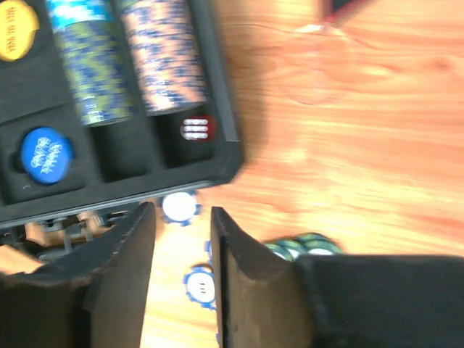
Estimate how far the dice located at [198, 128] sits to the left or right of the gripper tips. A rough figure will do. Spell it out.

nine millimetres right

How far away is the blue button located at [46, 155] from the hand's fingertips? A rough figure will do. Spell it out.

one hundred sixty-nine millimetres

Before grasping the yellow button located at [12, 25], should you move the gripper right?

no

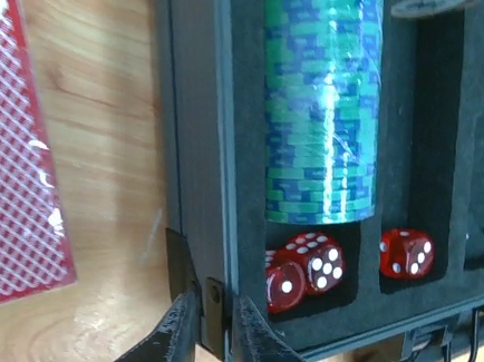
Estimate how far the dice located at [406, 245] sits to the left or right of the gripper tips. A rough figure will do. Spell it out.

seventy-nine millimetres right

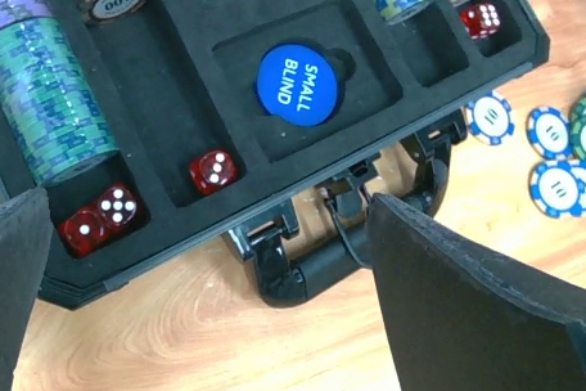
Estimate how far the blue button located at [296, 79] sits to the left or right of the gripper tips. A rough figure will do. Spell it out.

forty-seven millimetres right

